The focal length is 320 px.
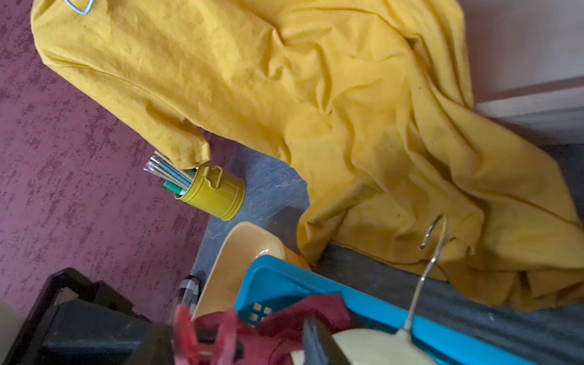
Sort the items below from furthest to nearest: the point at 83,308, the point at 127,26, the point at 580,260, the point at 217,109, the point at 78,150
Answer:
the point at 78,150 → the point at 217,109 → the point at 127,26 → the point at 580,260 → the point at 83,308

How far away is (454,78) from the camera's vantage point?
0.300 m

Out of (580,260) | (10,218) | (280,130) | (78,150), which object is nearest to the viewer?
(580,260)

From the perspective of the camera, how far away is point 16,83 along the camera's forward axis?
52.5 cm

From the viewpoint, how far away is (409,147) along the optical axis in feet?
1.094

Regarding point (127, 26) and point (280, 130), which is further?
point (280, 130)

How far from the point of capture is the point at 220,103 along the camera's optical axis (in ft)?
1.397

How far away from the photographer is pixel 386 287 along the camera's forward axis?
362mm

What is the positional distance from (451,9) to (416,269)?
8.74 inches

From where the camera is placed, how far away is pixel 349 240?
0.408 meters

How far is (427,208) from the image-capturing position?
343 mm

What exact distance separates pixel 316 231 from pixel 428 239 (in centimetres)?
12.7

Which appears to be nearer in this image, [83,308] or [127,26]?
[83,308]

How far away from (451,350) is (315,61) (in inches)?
12.19

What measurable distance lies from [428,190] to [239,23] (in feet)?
0.847

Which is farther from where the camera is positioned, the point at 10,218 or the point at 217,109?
the point at 10,218

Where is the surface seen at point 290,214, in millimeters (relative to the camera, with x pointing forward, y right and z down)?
(516, -7, 47)

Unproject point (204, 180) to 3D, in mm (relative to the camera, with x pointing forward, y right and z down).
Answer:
(578, -168, -5)

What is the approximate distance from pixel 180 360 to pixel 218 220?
0.585 m

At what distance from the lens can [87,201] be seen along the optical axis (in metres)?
0.611

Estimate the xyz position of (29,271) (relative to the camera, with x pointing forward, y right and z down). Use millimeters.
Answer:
(544, -511, 165)

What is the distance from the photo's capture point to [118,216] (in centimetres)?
65.3

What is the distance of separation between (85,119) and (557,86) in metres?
0.730
